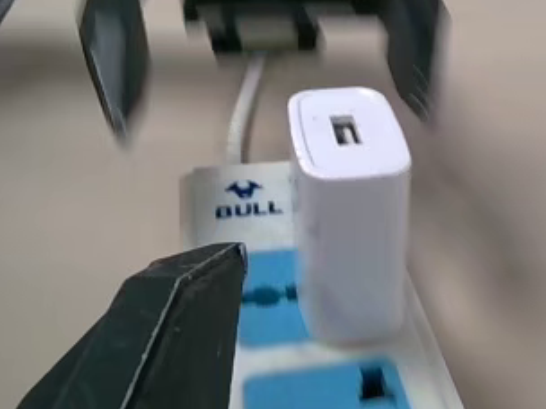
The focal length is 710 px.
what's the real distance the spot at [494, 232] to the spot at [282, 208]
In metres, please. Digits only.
0.080
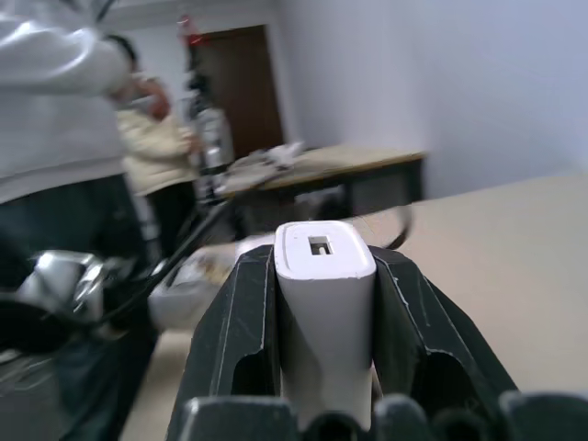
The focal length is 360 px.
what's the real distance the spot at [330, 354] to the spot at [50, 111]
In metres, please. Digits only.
0.980
